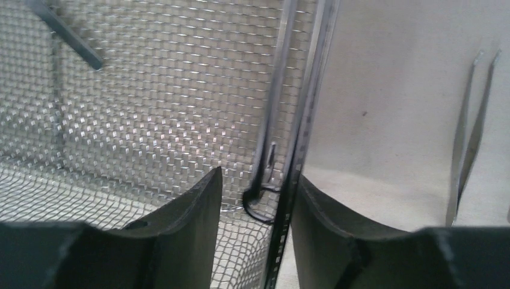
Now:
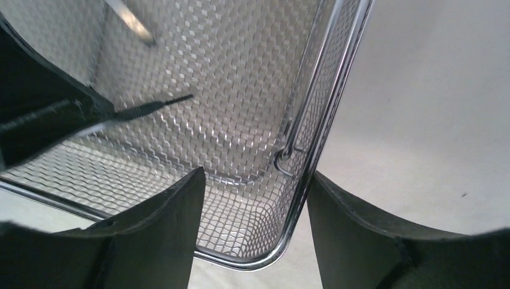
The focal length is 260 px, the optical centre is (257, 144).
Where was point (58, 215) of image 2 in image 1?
out of view
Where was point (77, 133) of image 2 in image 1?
moved
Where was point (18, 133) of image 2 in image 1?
out of view
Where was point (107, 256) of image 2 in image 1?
on the gripper
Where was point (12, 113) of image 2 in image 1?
out of view
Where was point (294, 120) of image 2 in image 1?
moved
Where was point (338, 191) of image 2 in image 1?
on the gripper
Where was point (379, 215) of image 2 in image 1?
on the gripper
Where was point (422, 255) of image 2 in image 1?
on the gripper
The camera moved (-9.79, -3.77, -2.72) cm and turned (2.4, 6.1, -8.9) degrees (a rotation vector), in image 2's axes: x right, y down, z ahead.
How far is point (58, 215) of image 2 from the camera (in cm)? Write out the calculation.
Match in image 1: out of view, so can't triangulate
Estimated depth ~ 22.1 cm
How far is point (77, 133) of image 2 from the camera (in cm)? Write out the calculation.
Match in image 1: it moved, so can't triangulate
Estimated depth ~ 16.4 cm
